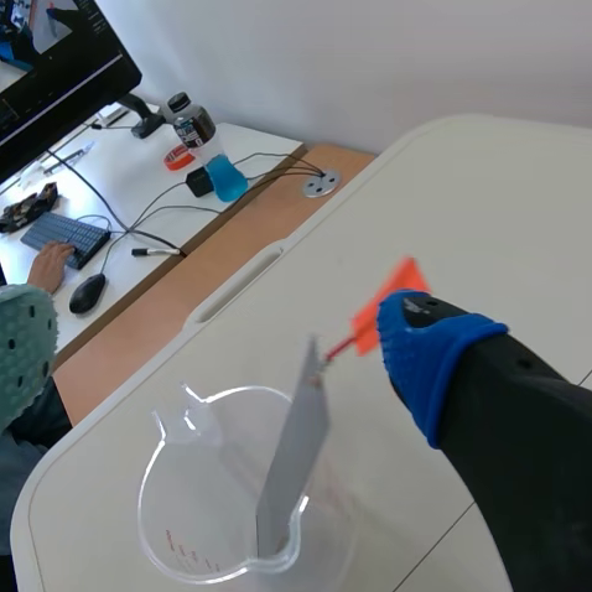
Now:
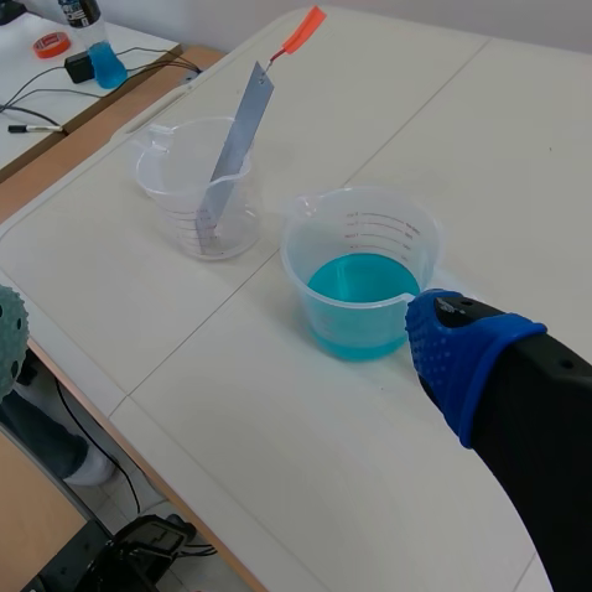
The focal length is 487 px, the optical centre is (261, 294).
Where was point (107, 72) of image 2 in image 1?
[225, 185]
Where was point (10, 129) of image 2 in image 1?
[133, 252]
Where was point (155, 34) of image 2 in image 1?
[278, 133]
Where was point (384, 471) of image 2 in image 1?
out of view
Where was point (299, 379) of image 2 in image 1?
out of view
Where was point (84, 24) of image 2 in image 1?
[199, 143]
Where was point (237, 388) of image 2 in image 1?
out of view
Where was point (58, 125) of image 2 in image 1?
[176, 248]
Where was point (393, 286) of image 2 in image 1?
out of view
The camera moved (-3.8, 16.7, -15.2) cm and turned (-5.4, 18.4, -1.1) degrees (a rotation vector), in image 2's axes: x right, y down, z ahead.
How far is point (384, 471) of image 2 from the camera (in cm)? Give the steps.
Match in image 1: out of view, so can't triangulate
Depth by eye ≈ 29.7 cm
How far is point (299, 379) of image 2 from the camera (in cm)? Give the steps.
Match in image 1: out of view, so can't triangulate
Depth by eye ≈ 34.4 cm
